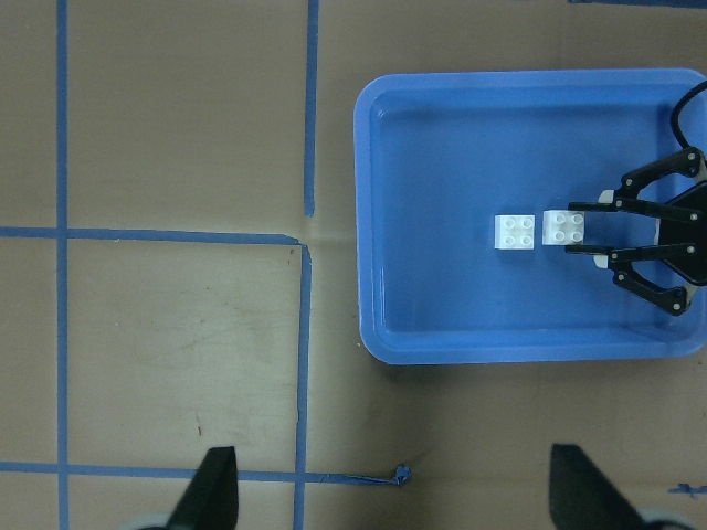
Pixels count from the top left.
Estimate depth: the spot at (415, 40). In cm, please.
48.7 centimeters
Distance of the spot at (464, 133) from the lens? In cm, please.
49.1 centimeters
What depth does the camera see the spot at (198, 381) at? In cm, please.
51.0 centimeters
